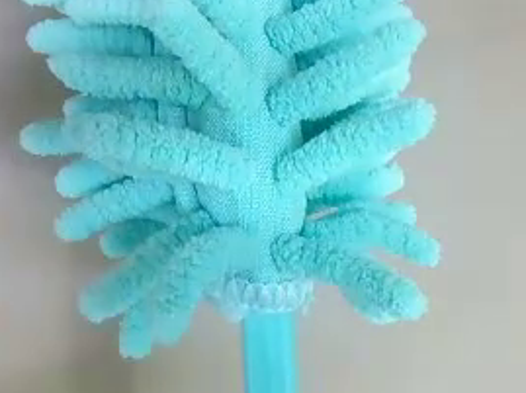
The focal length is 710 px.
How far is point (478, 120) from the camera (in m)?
0.249
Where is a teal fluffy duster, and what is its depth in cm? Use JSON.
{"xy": [231, 40], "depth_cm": 10.3}
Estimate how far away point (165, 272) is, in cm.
11.0
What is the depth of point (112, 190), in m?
0.115
